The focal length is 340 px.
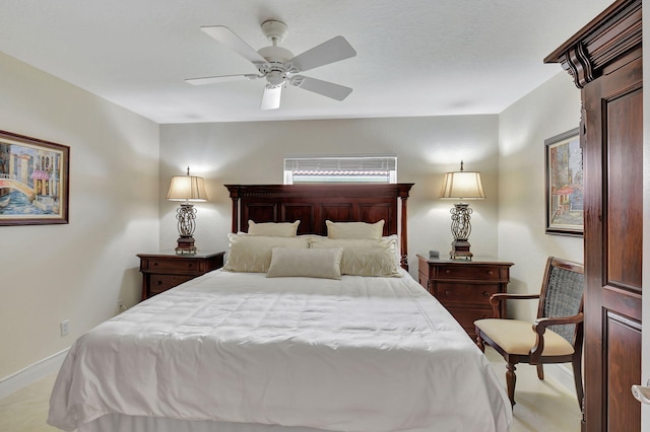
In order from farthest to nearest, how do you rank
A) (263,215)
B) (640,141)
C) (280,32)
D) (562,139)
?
(263,215) > (562,139) > (280,32) > (640,141)

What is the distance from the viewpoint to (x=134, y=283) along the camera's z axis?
3912 mm

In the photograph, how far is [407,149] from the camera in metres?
3.91

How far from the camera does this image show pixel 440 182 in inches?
153

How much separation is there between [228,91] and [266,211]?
4.54 ft

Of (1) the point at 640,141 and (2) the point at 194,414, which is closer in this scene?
(1) the point at 640,141

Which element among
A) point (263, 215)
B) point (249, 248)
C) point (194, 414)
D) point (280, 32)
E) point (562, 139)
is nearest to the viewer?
point (194, 414)

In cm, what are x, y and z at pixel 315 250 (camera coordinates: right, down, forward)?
(-9, 32, 304)

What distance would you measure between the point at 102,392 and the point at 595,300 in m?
2.16

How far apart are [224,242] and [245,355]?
109 inches

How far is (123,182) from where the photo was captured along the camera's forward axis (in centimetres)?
369

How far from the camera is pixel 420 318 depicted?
6.16 ft

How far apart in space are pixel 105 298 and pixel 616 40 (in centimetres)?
425

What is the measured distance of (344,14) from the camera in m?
1.93

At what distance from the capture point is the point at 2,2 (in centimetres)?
185

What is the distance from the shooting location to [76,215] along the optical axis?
311cm

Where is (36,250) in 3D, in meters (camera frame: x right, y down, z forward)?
(-2.33, 0.28, 2.71)

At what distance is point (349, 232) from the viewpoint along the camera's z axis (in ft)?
11.6

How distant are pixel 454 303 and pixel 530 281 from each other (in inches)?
28.5

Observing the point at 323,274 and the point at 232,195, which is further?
the point at 232,195

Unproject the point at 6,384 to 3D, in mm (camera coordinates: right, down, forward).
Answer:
(-2322, 1233, 2449)

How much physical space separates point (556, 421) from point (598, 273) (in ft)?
5.09
